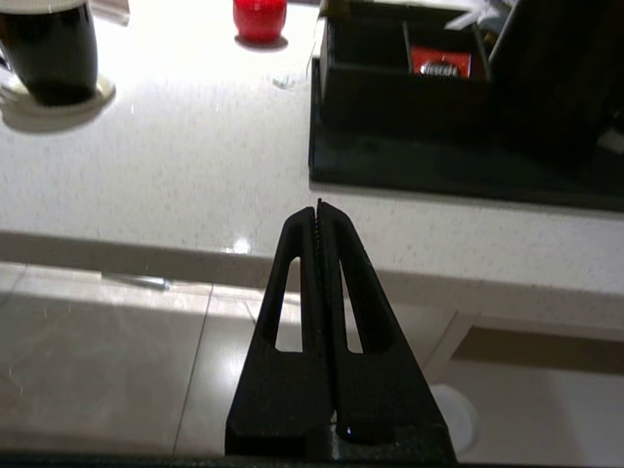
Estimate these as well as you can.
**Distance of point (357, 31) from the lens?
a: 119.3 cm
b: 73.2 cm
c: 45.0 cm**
c

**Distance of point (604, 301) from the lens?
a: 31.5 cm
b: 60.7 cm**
a

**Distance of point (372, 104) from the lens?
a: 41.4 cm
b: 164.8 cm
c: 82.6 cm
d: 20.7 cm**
a

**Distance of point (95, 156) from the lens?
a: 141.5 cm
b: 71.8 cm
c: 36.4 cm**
c

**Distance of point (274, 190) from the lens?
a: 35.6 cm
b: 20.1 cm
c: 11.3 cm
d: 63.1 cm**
a

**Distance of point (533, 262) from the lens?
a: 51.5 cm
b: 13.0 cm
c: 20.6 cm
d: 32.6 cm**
d

